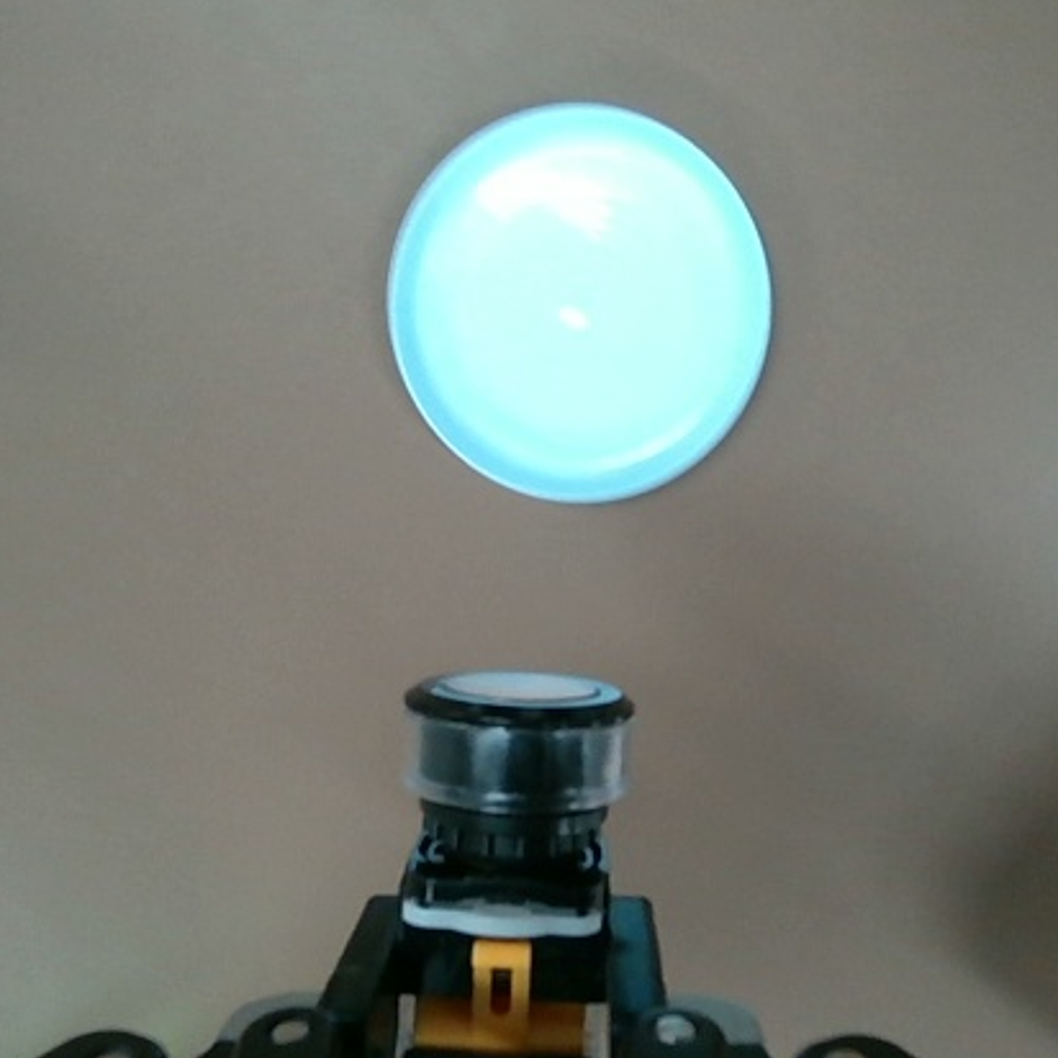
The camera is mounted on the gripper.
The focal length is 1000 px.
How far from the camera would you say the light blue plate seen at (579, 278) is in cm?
Somewhere near 49.4 cm.

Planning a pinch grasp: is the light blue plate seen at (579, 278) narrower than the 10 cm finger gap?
No

